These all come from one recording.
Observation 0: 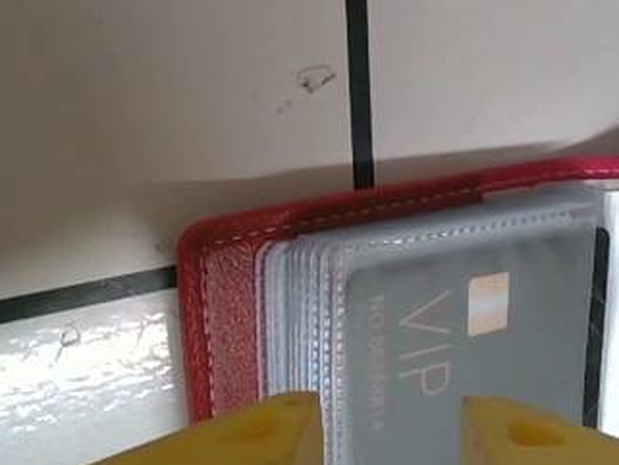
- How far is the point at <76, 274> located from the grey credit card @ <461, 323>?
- 6.5 cm.
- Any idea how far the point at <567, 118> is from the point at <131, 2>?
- 8.6 cm.
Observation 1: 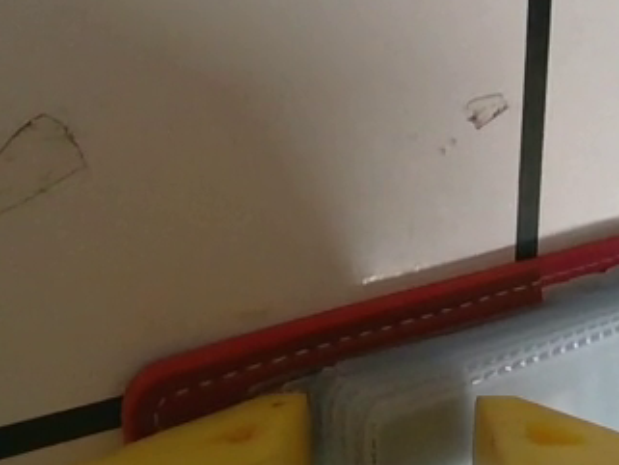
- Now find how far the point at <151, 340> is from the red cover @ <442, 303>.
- 3.7 cm.
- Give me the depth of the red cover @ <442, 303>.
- 10.1 cm.
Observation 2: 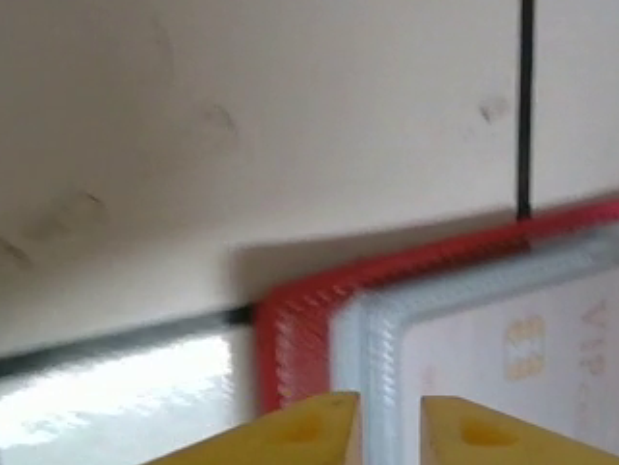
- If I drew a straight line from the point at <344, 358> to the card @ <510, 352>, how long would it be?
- 3.4 cm.
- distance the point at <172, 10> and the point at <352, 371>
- 6.6 cm.
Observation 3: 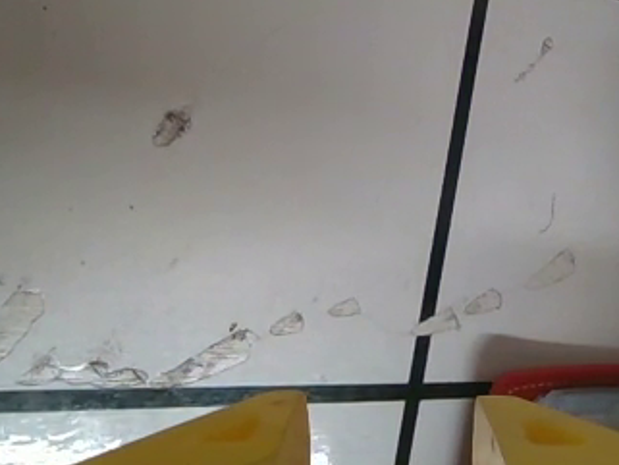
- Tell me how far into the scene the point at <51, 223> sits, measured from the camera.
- 13.6 cm.
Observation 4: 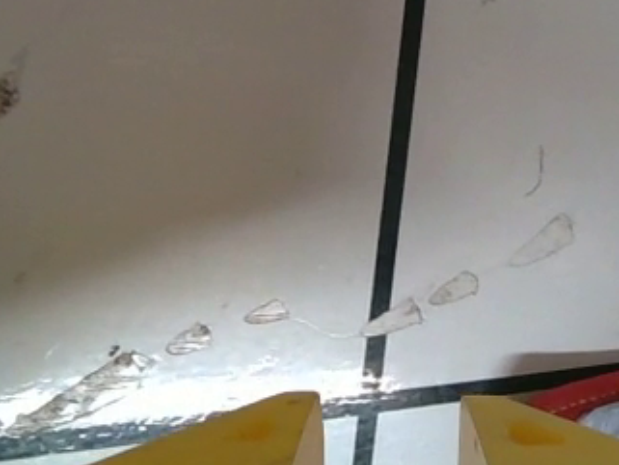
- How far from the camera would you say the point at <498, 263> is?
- 14.3 cm.
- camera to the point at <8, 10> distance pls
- 10.3 cm.
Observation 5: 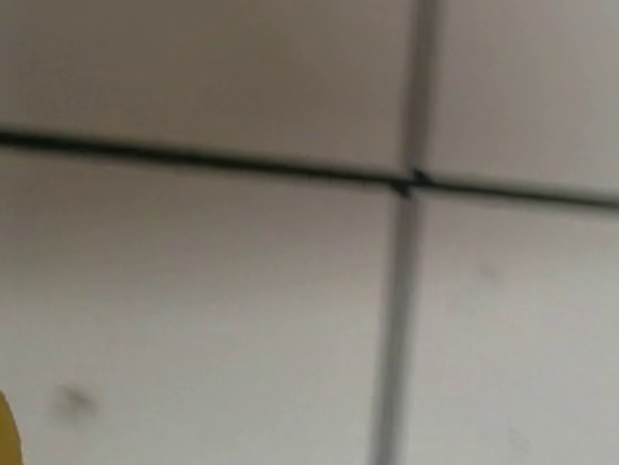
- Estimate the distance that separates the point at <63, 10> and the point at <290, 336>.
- 7.8 cm.
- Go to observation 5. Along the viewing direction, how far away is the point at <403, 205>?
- 16.2 cm.
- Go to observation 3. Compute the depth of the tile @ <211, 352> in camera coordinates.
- 15.3 cm.
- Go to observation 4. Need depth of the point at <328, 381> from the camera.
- 13.7 cm.
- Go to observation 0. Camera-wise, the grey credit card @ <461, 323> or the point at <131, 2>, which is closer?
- The point at <131, 2>.
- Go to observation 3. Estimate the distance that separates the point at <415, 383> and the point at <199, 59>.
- 8.6 cm.
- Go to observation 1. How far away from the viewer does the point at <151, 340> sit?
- 9.0 cm.
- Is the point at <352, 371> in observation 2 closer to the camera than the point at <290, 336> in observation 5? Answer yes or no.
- Yes.
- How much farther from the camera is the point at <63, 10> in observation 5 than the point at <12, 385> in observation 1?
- 6.2 cm.
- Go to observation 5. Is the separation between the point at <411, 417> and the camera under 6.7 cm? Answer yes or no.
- No.
